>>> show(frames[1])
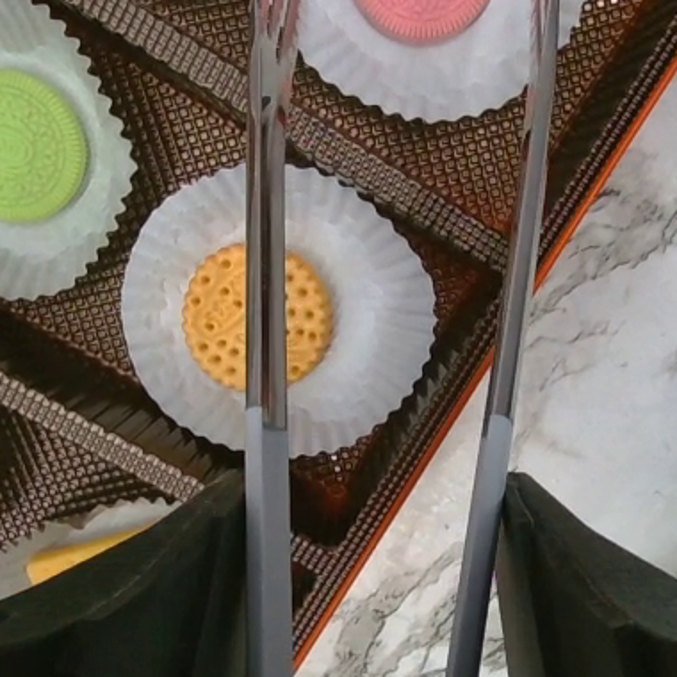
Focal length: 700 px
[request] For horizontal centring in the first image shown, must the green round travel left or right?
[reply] right
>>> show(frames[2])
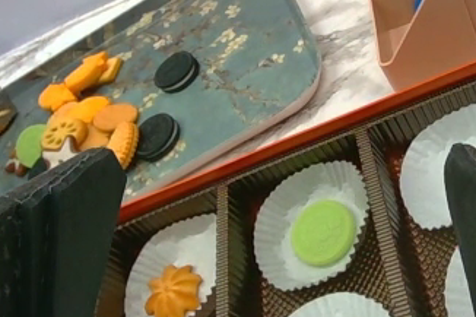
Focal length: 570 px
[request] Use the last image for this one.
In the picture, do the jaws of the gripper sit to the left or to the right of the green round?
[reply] left
